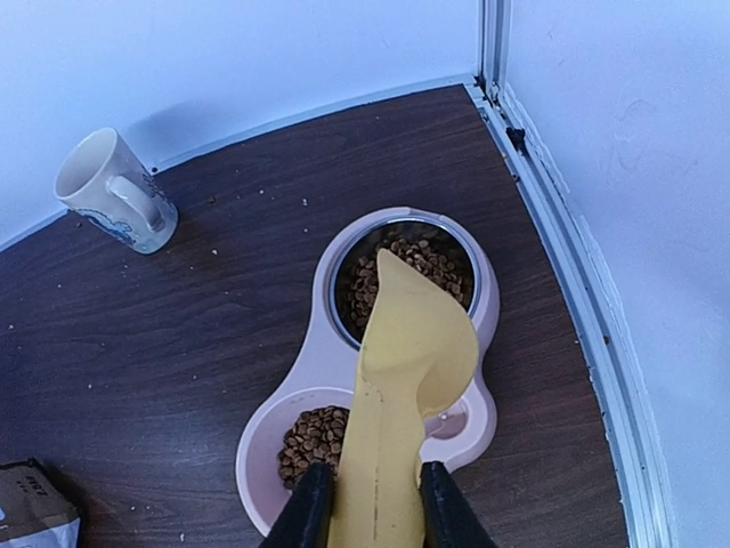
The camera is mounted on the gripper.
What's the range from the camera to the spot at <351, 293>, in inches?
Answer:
12.6 inches.
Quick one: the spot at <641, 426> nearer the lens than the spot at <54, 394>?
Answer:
Yes.
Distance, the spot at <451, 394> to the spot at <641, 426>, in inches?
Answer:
10.1 inches.
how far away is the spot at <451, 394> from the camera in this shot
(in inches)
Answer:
5.3 inches.
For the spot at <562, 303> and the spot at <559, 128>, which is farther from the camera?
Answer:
The spot at <559, 128>.
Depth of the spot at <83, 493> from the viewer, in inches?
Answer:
11.8 inches.
